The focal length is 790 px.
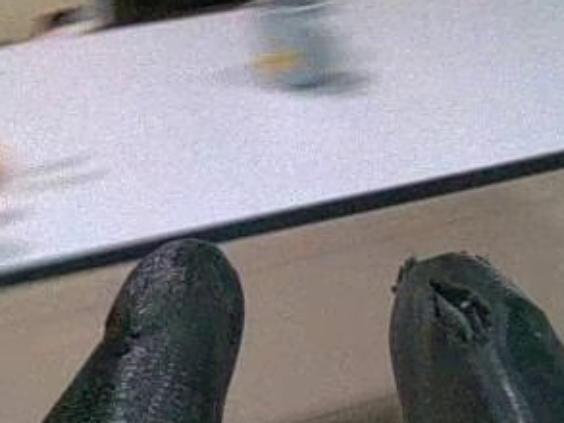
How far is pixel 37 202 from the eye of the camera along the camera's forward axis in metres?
0.56

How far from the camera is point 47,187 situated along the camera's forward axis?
0.59 metres

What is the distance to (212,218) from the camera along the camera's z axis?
517 millimetres

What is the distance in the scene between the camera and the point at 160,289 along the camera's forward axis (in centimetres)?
8.1

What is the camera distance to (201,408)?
6.7cm

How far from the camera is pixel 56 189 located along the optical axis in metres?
0.58

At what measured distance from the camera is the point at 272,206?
52.4cm

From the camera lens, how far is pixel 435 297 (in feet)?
0.28
